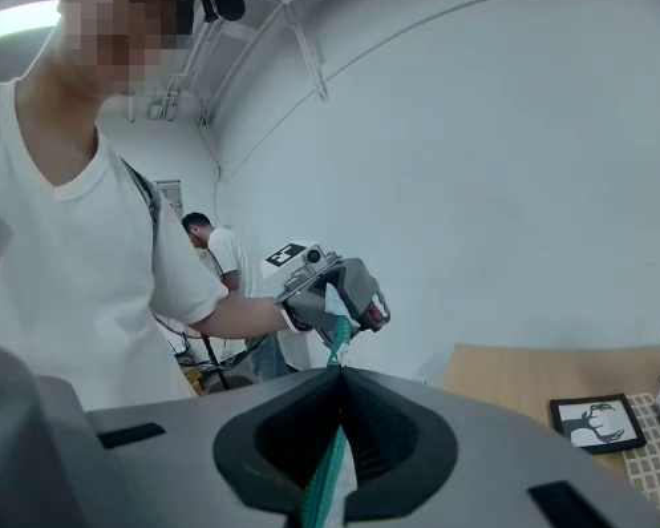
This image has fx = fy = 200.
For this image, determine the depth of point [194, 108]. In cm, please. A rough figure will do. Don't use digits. one hundred seventy-eight centimetres
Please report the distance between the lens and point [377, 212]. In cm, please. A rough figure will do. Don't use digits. ninety-three centimetres
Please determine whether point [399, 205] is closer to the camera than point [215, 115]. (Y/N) Y
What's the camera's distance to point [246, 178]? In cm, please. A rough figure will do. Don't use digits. one hundred seventy-seven centimetres
